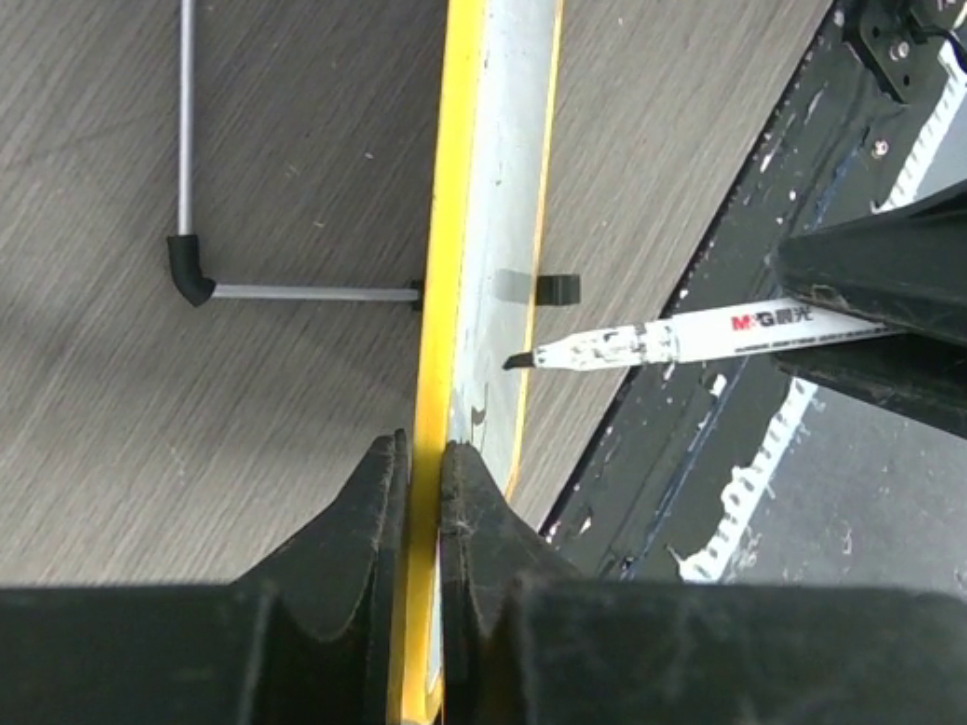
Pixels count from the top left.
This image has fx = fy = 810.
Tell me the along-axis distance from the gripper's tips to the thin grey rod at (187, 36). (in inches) 7.3 inches
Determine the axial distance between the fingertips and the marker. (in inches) 0.9 inches
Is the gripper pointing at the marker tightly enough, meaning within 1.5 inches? No
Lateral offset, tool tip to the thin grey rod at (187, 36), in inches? Left: 3.3 inches
